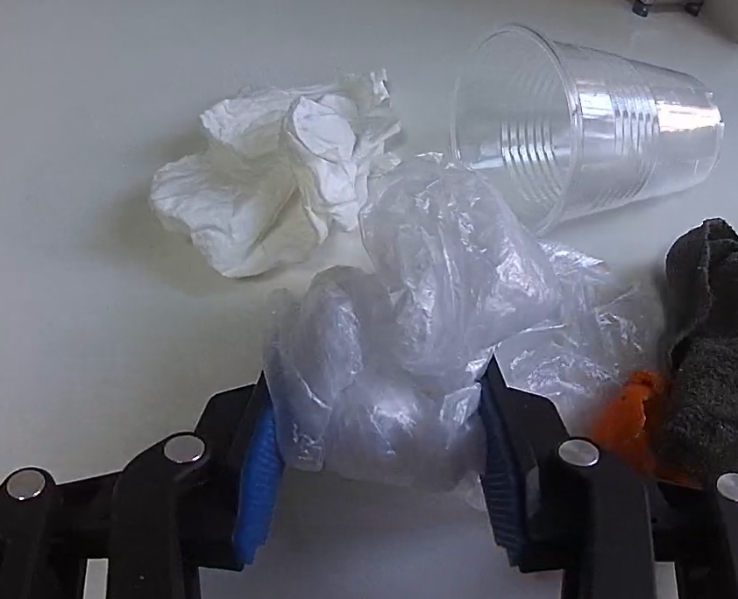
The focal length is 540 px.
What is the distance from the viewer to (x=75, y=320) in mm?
148

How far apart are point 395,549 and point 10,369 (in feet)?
0.397

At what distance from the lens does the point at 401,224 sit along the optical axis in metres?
0.105

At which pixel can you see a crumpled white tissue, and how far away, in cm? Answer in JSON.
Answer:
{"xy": [286, 172], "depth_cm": 15.6}

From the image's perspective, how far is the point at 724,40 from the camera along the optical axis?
0.987ft

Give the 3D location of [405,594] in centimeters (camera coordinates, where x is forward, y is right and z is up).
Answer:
(12.0, 0.8, -7.5)

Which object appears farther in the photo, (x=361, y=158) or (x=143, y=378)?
(x=361, y=158)

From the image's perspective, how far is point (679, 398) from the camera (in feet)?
0.379

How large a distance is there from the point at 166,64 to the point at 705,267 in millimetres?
232

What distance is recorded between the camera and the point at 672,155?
0.155 m

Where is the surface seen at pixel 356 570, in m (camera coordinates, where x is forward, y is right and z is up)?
(0.123, -0.003, -0.068)

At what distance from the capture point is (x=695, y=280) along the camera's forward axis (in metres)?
0.145

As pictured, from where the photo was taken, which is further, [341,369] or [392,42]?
[392,42]

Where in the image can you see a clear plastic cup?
(592, 128)

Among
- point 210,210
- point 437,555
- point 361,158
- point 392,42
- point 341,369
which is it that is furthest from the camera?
point 392,42

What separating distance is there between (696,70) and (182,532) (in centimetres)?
34.7

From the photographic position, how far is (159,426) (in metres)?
0.136

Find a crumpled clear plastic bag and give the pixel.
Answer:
(426, 320)

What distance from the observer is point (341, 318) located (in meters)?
0.101

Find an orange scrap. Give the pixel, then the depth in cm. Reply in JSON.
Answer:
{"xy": [632, 408], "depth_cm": 12.2}

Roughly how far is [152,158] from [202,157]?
1.19 inches
